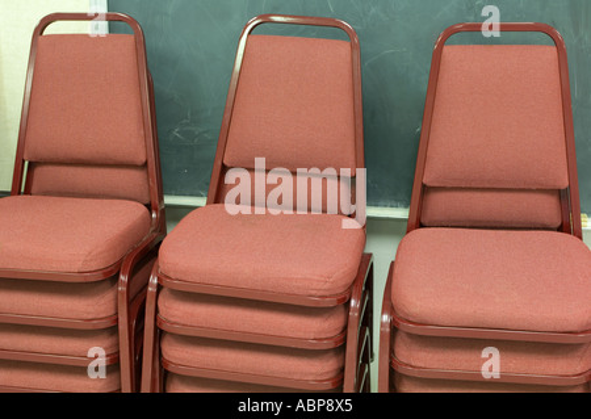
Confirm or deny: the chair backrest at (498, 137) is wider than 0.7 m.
no
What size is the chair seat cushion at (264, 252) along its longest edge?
0.41 m
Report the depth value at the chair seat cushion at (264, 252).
2.00 m
